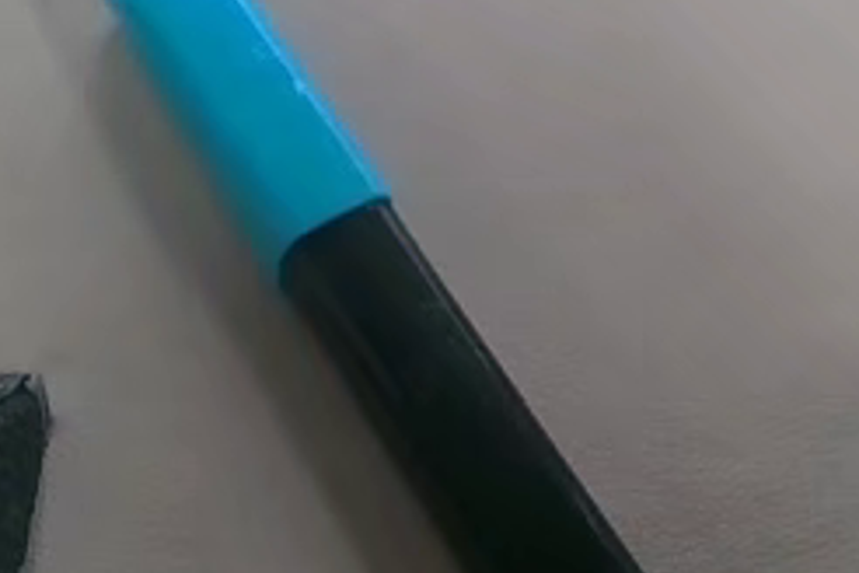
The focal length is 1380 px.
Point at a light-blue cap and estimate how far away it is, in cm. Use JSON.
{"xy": [235, 82], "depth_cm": 10.8}
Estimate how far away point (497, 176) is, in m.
0.115
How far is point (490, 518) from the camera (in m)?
0.095
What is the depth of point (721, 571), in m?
0.100
